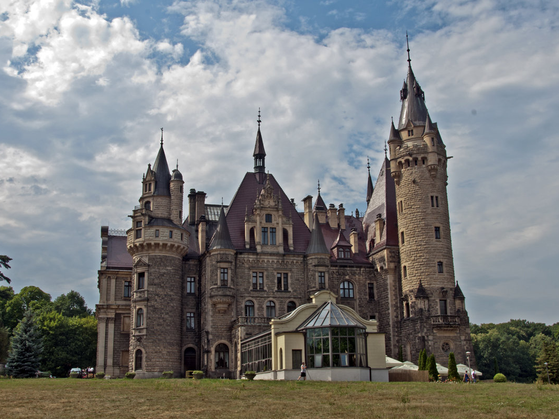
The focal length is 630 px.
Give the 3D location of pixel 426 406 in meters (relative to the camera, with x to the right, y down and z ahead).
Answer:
(5.17, 6.93, 22.19)

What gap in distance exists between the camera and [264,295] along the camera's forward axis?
50.3 metres

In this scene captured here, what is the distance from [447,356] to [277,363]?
574 inches

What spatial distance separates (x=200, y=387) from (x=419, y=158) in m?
29.9

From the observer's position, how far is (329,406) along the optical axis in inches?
882

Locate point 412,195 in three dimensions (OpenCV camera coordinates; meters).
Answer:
(10.71, -1.16, 50.88)

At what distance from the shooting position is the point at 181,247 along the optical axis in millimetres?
50497

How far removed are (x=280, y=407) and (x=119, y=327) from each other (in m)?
35.9

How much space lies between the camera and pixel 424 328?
4716cm

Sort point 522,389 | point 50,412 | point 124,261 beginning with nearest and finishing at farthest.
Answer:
point 50,412 → point 522,389 → point 124,261

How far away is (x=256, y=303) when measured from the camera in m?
50.1

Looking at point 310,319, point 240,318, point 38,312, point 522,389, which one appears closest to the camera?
point 522,389

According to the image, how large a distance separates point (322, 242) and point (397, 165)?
8.94 m

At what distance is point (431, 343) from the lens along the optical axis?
46.6 metres

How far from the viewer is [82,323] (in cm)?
7087

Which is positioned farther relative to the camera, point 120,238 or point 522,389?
point 120,238

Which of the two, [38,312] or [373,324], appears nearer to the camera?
[373,324]

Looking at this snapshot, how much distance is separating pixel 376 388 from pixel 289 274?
2394 centimetres

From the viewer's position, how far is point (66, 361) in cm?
6493

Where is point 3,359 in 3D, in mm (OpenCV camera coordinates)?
(-27398, 14846, 62488)

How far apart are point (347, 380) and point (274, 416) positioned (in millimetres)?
16232

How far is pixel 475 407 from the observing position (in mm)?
22065

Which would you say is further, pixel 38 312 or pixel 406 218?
pixel 38 312
